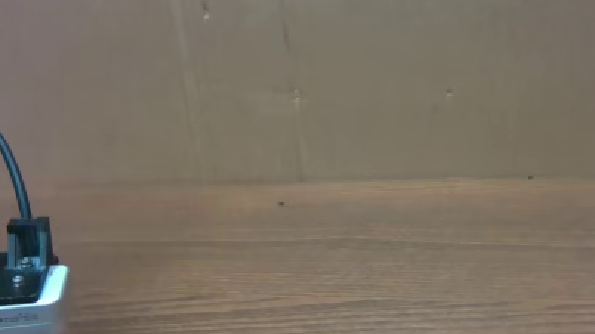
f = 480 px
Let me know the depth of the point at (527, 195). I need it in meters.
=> Its depth is about 0.526 m.
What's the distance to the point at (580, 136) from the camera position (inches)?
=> Roughly 21.4 in.
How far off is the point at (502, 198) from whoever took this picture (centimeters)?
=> Looks like 53.1 cm.
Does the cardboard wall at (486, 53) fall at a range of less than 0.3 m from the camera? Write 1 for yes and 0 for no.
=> 0
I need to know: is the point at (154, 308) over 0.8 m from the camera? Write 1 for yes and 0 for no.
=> 0
